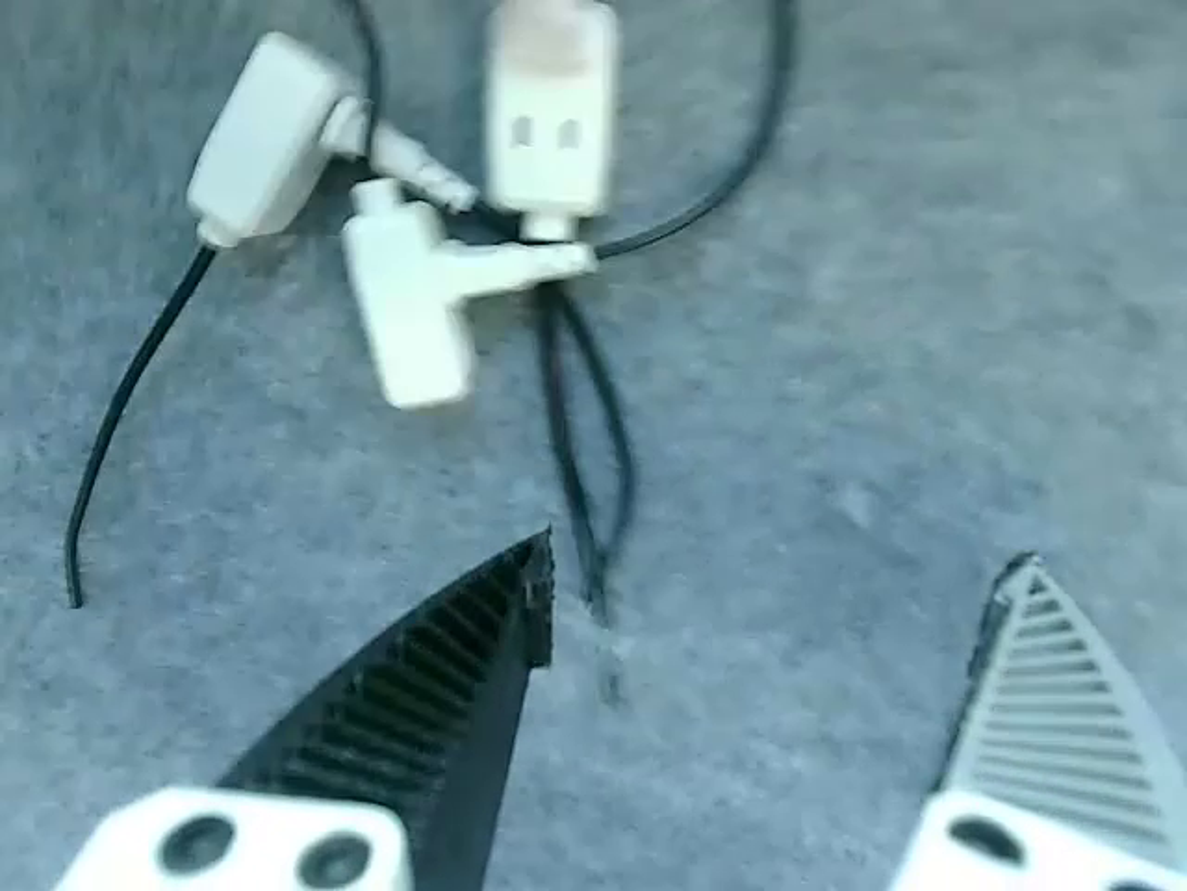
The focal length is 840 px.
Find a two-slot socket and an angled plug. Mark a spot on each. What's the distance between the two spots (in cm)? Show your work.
Two-slot socket: at (551, 103), depth ~ 21.1 cm
Angled plug: at (412, 316), depth ~ 21.3 cm
Offset across the image ~ 6.4 cm
Depth offset = 21.3 - 21.1 = 0.2 cm
Straight-line distance = sqrt(offset across the image**2 + depth offset**2) = sqrt(6.4**2 + 0.2**2) = 6.4 cm
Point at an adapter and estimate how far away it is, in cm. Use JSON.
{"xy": [266, 130], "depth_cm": 21.4}
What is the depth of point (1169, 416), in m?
0.230
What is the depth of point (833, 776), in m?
0.261
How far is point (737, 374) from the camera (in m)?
0.242
